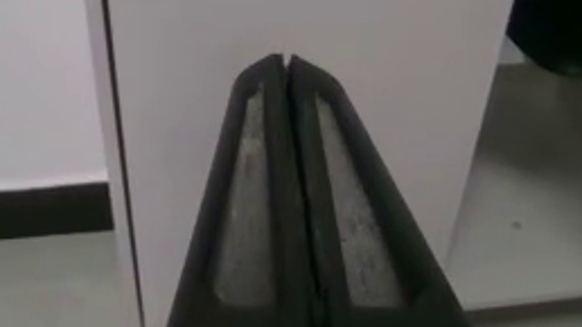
the point at (x=48, y=305) z-depth - 74 cm.
the point at (x=513, y=102) z-depth - 79 cm.
the point at (x=170, y=158) z-depth - 43 cm.
the point at (x=528, y=249) z-depth - 67 cm.
the point at (x=459, y=80) z-depth - 45 cm.
